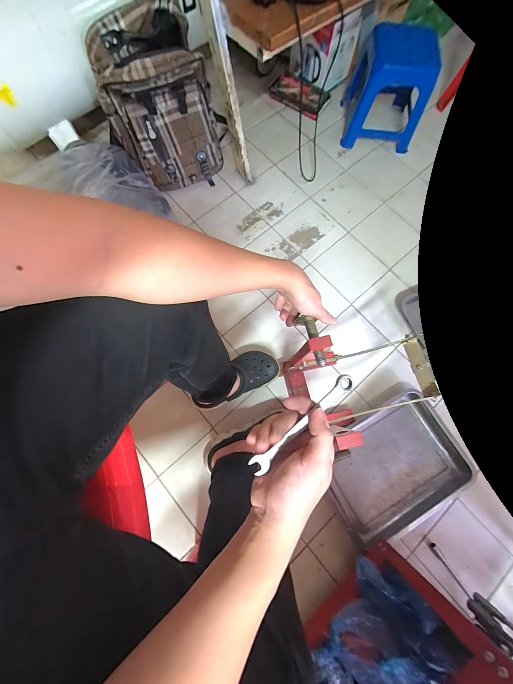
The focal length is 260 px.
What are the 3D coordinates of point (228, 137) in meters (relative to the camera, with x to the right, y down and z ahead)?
(-0.108, -0.776, 0.976)

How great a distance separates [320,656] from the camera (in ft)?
1.720

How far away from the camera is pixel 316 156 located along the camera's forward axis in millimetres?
946

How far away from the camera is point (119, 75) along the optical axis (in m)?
0.614

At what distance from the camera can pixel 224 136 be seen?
989 millimetres

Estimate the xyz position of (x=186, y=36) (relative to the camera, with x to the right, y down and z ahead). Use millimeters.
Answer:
(-203, -888, 748)

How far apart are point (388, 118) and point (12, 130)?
1236 millimetres

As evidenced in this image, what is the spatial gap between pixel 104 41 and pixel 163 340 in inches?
32.41

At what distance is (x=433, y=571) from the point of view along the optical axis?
0.652 meters

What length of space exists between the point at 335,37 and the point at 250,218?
0.607m

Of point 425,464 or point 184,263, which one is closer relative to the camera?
point 184,263

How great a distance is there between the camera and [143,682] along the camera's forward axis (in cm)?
18.2

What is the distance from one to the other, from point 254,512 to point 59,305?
11.18 inches

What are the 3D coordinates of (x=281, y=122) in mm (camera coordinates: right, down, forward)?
(97, -847, 992)

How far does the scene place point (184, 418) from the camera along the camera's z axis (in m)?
0.772

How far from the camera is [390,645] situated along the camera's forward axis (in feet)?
1.623

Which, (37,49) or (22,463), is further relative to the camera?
(37,49)

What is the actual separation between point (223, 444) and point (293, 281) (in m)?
0.472

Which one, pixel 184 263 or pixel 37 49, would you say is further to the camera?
pixel 37 49

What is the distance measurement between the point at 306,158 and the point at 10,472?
1.144 m

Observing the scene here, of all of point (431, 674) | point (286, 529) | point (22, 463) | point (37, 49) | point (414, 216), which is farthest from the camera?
point (414, 216)

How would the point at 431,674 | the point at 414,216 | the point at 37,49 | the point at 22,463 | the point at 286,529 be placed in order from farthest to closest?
the point at 414,216 > the point at 37,49 > the point at 431,674 > the point at 22,463 > the point at 286,529

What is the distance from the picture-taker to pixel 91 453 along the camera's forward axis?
308mm
